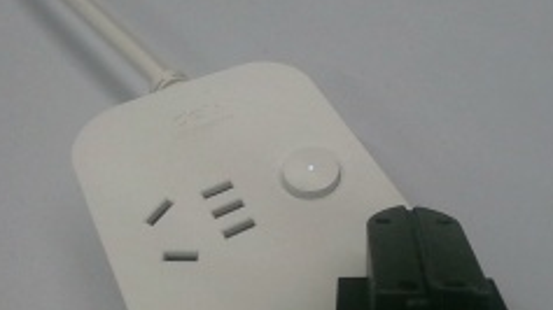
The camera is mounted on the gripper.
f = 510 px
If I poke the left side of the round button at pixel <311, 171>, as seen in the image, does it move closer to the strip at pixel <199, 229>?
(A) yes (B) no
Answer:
(B) no
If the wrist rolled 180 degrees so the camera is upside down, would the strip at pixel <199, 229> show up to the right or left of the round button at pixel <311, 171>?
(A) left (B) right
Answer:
(B) right
